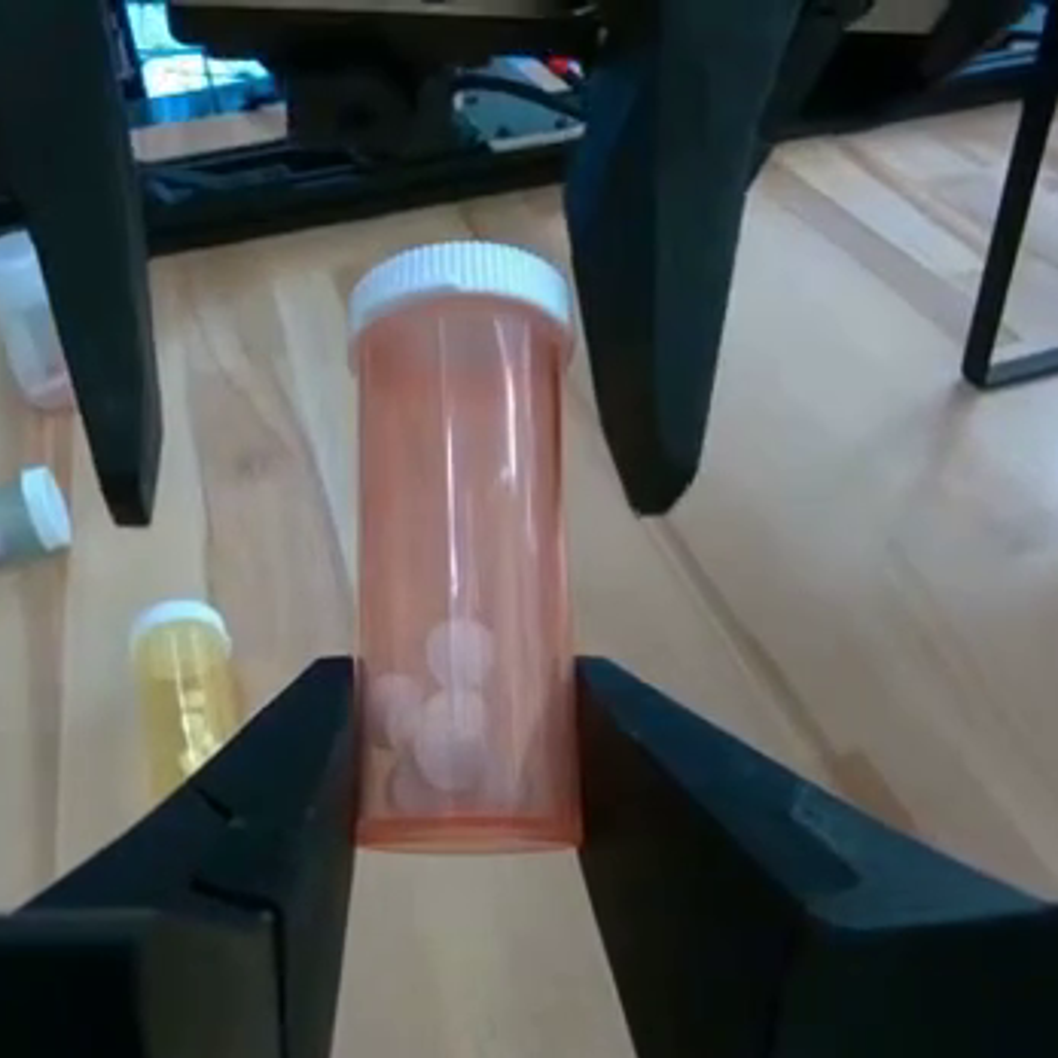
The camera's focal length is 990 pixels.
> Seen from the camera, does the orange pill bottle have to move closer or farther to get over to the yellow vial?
farther
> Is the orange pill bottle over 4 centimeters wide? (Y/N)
N
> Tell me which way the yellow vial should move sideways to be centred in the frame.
right
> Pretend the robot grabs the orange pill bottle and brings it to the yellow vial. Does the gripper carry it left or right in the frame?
left
